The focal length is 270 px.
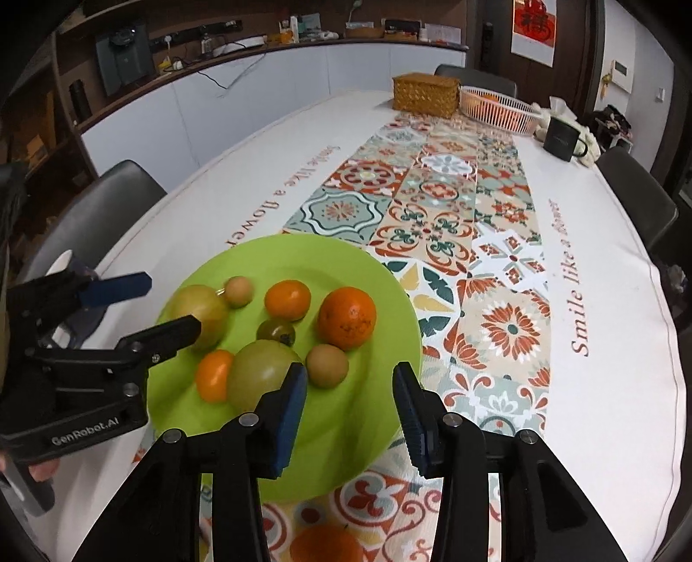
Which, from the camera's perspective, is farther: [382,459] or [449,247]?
[449,247]

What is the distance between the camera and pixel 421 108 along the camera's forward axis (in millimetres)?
536

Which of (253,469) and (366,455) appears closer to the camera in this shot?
(253,469)

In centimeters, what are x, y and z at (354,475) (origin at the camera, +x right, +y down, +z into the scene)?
(0.2, 9.9, 12.5)

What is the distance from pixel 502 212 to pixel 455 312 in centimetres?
18.1

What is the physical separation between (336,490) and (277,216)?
0.925ft

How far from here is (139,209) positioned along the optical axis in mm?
364

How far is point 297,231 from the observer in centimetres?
27.9

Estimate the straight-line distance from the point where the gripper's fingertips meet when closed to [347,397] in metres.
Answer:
0.048

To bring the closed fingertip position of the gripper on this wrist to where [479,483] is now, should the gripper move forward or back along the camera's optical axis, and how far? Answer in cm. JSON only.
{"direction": "back", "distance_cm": 8.2}

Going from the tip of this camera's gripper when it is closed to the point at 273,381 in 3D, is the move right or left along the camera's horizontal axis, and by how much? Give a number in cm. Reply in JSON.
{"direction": "left", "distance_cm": 4.2}

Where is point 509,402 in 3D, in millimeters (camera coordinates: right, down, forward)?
(117, 77, 161)

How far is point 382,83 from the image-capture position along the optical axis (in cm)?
129.7

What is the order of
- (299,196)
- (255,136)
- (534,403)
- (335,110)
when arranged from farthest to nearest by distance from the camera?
(335,110) → (255,136) → (299,196) → (534,403)

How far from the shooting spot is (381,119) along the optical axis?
0.512 m

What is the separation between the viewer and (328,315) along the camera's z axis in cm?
17.1

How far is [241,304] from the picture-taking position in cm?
20.8

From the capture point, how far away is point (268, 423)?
0.250 feet

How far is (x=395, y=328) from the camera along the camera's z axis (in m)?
0.183

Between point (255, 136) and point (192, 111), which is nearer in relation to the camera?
point (255, 136)

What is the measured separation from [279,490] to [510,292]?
0.245 metres

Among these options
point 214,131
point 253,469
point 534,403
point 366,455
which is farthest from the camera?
point 214,131

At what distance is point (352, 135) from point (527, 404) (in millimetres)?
503

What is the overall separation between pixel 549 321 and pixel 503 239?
10.8 centimetres

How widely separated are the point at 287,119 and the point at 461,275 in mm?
605

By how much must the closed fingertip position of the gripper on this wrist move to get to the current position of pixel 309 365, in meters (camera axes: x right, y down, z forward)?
(-0.026, 0.005, 0.031)

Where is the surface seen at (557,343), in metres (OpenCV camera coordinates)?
(0.185, 0.040, 0.183)
